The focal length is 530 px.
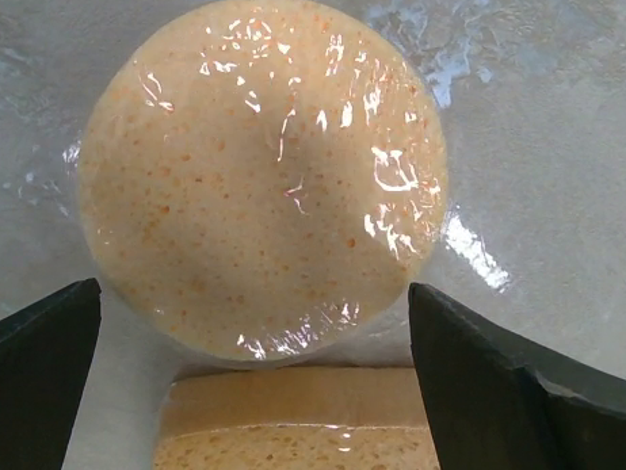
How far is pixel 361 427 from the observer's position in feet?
0.57

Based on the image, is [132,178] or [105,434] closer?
[132,178]

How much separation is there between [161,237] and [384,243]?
63 millimetres

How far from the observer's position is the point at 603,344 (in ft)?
0.73

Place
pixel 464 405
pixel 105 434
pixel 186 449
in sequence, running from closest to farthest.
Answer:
pixel 464 405 < pixel 186 449 < pixel 105 434

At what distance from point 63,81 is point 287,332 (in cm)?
10.8

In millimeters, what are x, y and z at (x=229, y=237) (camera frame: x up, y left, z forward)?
(-1, 23, 146)

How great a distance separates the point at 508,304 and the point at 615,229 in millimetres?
50

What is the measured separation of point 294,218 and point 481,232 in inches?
3.41

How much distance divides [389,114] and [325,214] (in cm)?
3.2

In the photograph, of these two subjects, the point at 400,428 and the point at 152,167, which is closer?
the point at 152,167

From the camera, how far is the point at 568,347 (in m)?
0.22

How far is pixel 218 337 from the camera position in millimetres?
155

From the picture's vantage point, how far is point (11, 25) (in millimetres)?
158

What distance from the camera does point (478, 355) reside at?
0.10 metres

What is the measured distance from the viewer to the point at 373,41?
14.0cm

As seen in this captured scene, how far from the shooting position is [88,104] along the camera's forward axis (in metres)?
0.17

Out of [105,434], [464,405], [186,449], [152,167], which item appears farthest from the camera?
[105,434]

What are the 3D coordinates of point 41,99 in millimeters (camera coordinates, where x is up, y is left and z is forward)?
(44, 89, 165)

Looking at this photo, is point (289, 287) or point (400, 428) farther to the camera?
point (400, 428)

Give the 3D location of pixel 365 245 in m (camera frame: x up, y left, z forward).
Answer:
(-0.003, -0.015, 0.152)

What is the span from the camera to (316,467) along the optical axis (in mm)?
176

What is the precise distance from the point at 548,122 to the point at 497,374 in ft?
0.43
